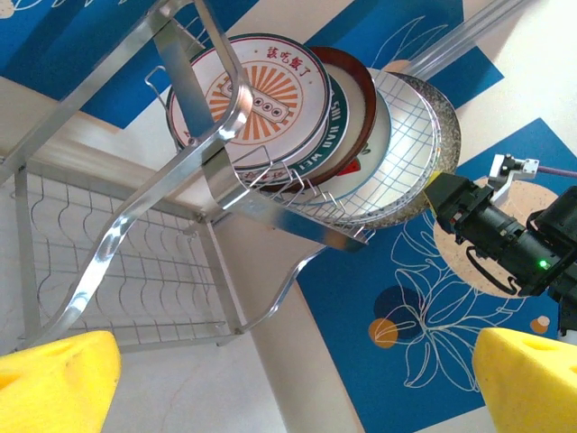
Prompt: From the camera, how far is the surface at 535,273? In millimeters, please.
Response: 408 mm.

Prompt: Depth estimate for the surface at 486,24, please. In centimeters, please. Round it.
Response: 73 cm.

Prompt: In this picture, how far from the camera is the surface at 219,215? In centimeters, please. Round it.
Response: 98 cm.

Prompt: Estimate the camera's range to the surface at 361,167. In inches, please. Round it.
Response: 18 in.

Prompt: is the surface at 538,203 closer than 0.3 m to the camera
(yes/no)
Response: No.

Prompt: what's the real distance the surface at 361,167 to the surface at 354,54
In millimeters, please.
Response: 350 mm.

